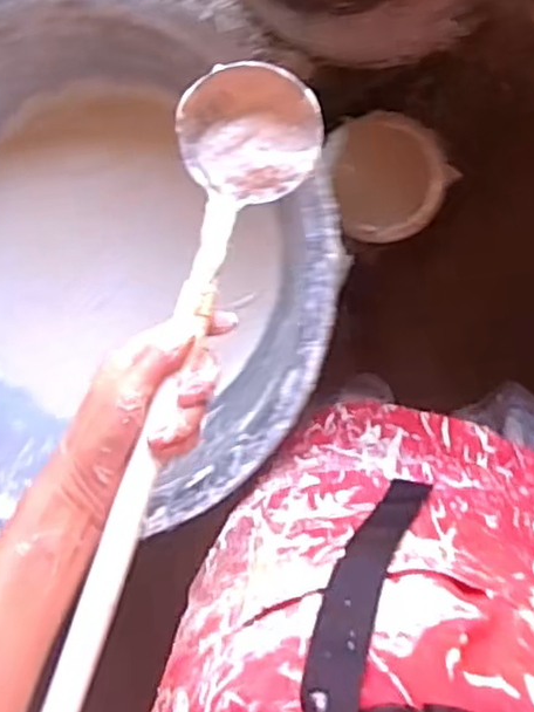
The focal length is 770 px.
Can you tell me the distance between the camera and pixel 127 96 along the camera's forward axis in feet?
2.63

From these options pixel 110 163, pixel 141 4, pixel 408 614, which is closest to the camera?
pixel 408 614

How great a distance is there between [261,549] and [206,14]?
0.70 meters

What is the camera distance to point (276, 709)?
42.5cm

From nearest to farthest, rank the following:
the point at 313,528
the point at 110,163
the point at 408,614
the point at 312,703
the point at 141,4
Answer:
1. the point at 312,703
2. the point at 408,614
3. the point at 313,528
4. the point at 141,4
5. the point at 110,163

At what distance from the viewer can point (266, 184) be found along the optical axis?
19.89 inches

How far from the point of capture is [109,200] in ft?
2.77

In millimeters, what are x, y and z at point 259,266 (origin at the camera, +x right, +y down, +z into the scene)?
(-9, -100, 835)

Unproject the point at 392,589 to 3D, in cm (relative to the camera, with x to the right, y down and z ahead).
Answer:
(7.0, 12.8, 46.8)

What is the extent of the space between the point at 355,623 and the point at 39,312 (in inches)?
22.67

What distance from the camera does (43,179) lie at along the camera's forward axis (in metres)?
0.85

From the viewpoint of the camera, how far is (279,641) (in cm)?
46.1

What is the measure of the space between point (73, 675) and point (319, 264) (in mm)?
360

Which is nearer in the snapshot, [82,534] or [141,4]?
[82,534]

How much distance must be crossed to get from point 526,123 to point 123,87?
758mm

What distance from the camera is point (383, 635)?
0.44 m

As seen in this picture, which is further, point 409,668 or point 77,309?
point 77,309

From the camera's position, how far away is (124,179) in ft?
2.74

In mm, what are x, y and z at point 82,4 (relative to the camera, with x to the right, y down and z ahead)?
(-175, -331, 673)

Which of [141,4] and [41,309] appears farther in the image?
[41,309]

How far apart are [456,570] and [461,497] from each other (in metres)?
0.16

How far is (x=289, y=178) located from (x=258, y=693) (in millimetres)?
297

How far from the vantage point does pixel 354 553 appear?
49.8cm
